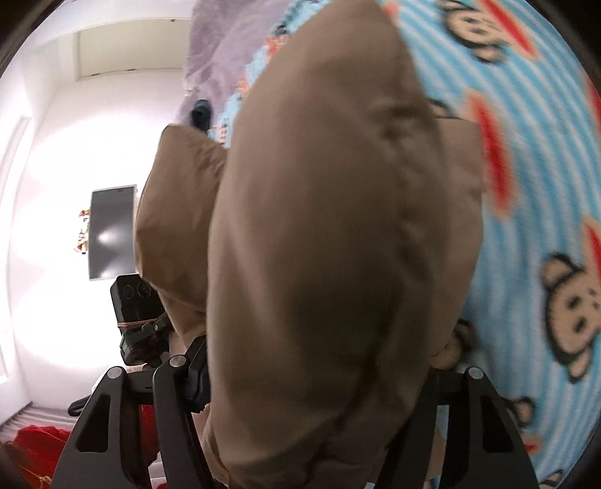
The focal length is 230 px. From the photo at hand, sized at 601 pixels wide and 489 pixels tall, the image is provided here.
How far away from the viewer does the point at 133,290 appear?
0.231m

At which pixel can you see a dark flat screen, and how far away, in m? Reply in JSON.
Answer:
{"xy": [111, 231], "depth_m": 1.321}

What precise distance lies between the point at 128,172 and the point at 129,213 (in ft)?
1.345

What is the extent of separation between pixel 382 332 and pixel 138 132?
2420 mm

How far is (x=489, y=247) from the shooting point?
107 millimetres

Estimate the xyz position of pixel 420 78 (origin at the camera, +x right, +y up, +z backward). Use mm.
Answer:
(100, 140, -120)

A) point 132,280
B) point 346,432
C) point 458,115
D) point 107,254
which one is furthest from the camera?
point 107,254

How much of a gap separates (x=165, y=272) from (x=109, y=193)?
1.907 metres

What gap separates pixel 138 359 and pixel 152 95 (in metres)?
2.682

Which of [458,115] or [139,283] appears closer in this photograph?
[458,115]

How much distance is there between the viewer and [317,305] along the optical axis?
0.052 metres

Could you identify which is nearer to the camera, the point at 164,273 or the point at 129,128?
the point at 164,273

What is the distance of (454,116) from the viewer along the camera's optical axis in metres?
0.108

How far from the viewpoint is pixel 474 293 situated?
0.117 m

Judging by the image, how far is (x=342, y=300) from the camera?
0.052m

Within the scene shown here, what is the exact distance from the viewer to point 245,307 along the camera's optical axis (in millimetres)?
57

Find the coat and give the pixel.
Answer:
(331,233)

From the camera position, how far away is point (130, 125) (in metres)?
1.515

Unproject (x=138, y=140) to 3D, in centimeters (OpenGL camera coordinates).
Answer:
(-143.1, 105.6, -155.1)
